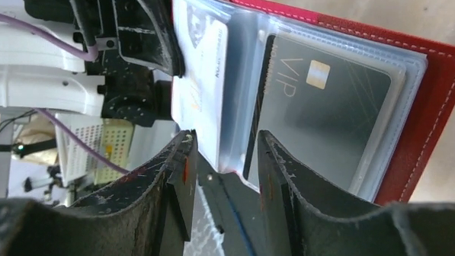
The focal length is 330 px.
Gripper needs clearance from the grey-silver VIP card seen at (322, 91). Right or left?
[A] right [B] left
[B]
Compared with the red cover seen at (450, 59), is the grey-silver VIP card seen at (322, 91) on the right or the left in the picture?
[A] left [B] right
[A]
